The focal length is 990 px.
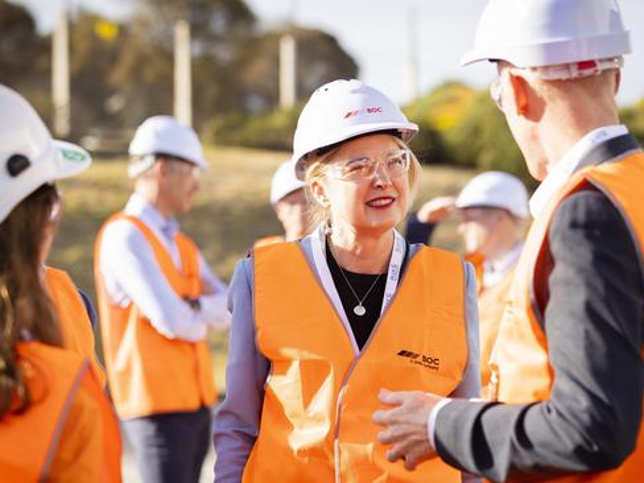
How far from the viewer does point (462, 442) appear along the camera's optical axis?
2.13 m

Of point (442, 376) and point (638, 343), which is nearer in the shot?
point (638, 343)

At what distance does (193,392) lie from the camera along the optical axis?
5370mm

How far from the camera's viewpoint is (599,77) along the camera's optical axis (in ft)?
7.26

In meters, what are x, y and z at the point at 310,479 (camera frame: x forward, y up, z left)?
(2.91, -0.70, 0.03)

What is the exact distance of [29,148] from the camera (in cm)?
226

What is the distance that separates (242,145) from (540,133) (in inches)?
1069

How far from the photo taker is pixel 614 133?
87.4 inches

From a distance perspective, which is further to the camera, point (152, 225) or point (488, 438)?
point (152, 225)

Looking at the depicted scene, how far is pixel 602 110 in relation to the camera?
223 centimetres

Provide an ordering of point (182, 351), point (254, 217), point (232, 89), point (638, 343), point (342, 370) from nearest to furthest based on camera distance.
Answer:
1. point (638, 343)
2. point (342, 370)
3. point (182, 351)
4. point (254, 217)
5. point (232, 89)

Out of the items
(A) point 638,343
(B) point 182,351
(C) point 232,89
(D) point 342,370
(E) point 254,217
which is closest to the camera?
(A) point 638,343

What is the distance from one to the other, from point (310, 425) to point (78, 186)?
58.9 feet

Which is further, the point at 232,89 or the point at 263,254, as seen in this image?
the point at 232,89

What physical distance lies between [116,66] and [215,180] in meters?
29.4

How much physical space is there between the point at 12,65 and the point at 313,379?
148 feet

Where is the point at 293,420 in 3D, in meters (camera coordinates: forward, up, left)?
(2.95, -0.53, 0.08)

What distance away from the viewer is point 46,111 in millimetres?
26560

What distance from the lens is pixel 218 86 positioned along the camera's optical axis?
48.0 m

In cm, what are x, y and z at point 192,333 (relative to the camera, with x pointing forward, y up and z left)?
(537, -50, 71)

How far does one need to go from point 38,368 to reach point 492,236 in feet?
14.8

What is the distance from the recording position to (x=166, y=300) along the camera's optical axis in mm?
5244

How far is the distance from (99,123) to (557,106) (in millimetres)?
48819
